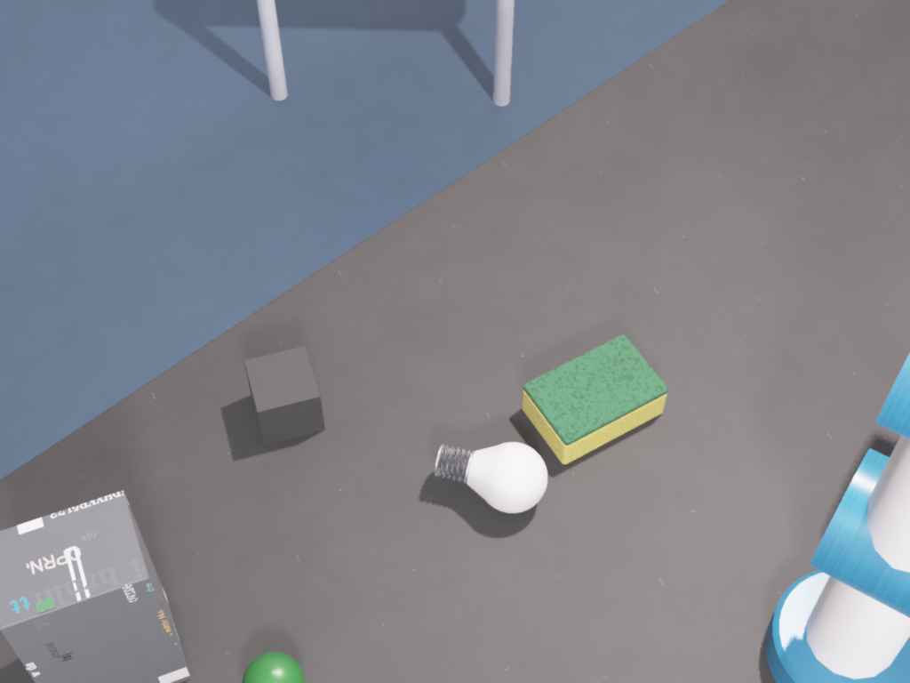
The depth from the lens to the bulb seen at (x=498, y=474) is 101.3 cm.
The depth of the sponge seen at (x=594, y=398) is 106.5 cm.
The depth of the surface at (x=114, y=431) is 108.9 cm.
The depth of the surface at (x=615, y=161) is 125.3 cm.
